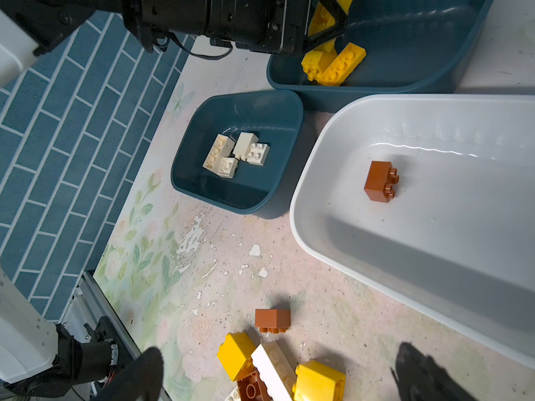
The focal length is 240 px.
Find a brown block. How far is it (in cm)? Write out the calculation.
Location: (383, 177)
Endpoints: (367, 177), (393, 184)
Size in pixels = √((393 - 367)² + (184 - 177)²) = 27 px
Real size ≈ 2.6 cm
Depth = focal length × real size / size in pixels = 240 × 2.6 / 27 = 23.1 cm
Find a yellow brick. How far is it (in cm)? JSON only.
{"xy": [319, 386], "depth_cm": 22.4}
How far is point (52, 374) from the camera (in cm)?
35.9
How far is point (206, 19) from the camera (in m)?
0.20
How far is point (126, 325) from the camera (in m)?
0.48
